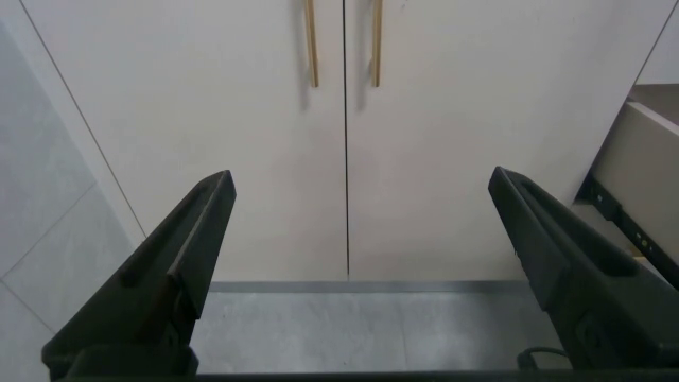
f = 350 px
The surface at (519, 70) and the cupboard doors @ (446, 159): which is further from the camera? the cupboard doors @ (446, 159)
Out of the surface at (258, 309) and the surface at (519, 76), which is closer in? the surface at (519, 76)
Tell me the distance from the viewpoint to the surface at (254, 248). Roughly is fine. 68 centimetres
